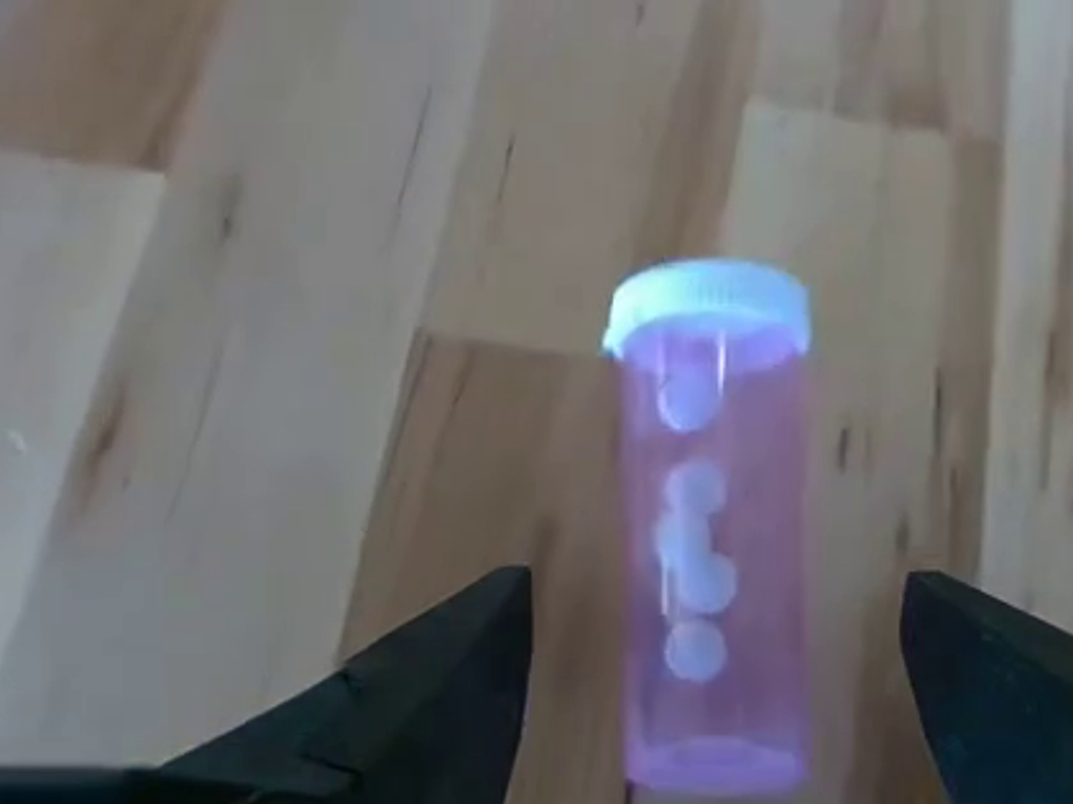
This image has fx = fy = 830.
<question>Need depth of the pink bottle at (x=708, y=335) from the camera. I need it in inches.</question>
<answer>From the viewpoint of this photo, the pink bottle at (x=708, y=335) is 4.4 in away.</answer>
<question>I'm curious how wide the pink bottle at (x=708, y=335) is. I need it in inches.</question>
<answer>To grasp the pink bottle at (x=708, y=335), the gripper must open about 1.0 in.</answer>
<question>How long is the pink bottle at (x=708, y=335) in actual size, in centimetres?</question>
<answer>Measured end to end, the pink bottle at (x=708, y=335) is approximately 6.9 cm.</answer>
